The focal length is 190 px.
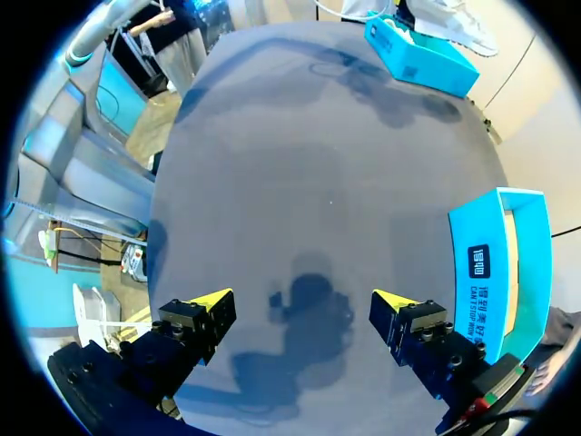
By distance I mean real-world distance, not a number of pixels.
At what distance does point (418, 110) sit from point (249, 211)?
474mm

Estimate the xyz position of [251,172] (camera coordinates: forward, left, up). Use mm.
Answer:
(342, 98, 97)

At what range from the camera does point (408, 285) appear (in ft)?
0.93

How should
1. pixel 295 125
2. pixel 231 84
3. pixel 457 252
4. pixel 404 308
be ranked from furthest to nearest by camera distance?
pixel 231 84, pixel 295 125, pixel 457 252, pixel 404 308

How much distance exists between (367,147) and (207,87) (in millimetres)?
501

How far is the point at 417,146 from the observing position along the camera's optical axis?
1.108 ft

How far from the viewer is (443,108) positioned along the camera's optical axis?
1.192ft

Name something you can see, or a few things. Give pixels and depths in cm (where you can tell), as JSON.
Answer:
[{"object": "dark table", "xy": [300, 163], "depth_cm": 33.9}, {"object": "white shoe", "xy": [449, 22]}]

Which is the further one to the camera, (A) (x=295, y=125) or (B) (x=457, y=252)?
(A) (x=295, y=125)

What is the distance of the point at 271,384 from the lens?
0.26 m

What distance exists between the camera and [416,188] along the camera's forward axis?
31.8 centimetres

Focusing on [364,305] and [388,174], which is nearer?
[364,305]

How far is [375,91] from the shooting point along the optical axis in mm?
378

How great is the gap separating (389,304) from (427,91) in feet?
2.04

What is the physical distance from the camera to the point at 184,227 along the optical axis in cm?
32.6

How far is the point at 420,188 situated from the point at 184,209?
47.1 cm

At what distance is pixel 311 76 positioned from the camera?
398mm

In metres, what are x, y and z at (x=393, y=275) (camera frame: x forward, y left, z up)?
(0.289, -0.152, -0.088)
